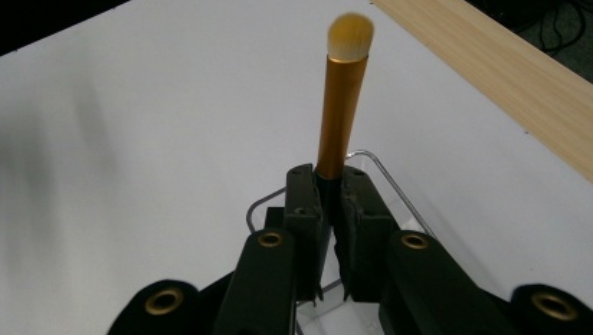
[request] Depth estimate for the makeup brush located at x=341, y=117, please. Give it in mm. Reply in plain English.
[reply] Seen from the camera, the makeup brush located at x=341, y=117 lies at a depth of 78 mm.
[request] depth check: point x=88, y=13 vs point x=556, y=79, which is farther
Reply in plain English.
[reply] Between point x=556, y=79 and point x=88, y=13, the one that lies farther from the camera is point x=88, y=13.
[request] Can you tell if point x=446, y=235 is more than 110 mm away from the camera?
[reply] yes
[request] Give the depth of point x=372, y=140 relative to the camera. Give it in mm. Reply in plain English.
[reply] In this image, the depth of point x=372, y=140 is roughly 259 mm.
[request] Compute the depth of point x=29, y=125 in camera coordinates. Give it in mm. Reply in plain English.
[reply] The photo places point x=29, y=125 at a depth of 322 mm.
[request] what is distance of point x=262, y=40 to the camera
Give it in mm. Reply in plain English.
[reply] From the lens, point x=262, y=40 is about 336 mm away.
